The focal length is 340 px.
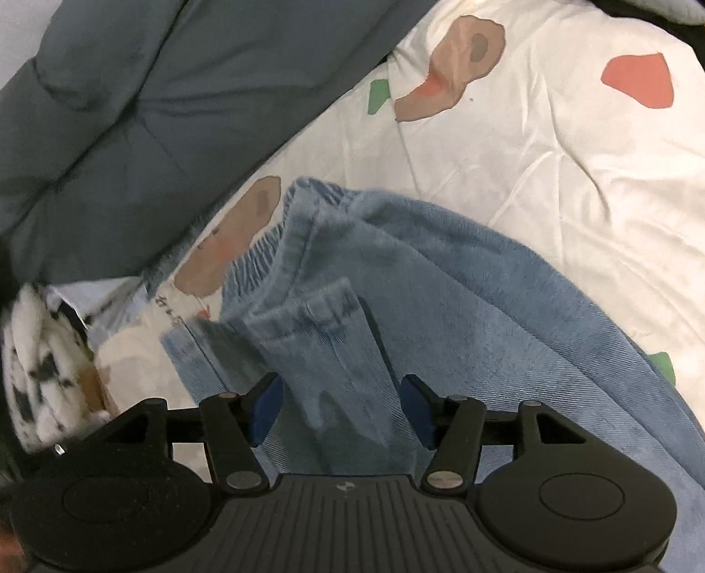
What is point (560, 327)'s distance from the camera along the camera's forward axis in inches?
6.34

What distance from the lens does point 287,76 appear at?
313 millimetres

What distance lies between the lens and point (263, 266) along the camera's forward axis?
256 mm

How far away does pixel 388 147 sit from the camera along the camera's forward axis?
0.296 metres

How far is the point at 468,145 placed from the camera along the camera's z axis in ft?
0.829

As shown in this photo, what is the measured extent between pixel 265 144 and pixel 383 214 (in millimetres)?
248

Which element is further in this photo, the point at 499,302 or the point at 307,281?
the point at 307,281

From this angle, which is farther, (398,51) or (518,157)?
(398,51)

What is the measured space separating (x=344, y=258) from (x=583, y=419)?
0.171m

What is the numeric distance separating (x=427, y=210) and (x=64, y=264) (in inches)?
20.83

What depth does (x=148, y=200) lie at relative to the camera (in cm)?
38.1

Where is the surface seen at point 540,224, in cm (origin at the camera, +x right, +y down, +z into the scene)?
(13.9, -4.6, 22.1)

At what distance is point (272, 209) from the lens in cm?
36.0

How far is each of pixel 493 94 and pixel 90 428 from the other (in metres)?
0.635

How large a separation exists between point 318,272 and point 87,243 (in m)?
0.401

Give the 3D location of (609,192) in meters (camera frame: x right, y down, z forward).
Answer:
(0.192, -0.072, 0.194)

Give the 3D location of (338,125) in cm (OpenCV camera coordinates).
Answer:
(-1.5, -17.6, 34.5)

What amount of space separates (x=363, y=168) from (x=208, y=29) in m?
0.230

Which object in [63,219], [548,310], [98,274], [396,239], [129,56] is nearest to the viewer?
[548,310]

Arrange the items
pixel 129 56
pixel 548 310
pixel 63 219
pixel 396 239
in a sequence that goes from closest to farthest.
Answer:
pixel 548 310, pixel 396 239, pixel 129 56, pixel 63 219

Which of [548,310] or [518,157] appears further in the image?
[518,157]

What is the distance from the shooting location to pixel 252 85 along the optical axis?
1.026 ft

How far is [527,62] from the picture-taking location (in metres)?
0.216
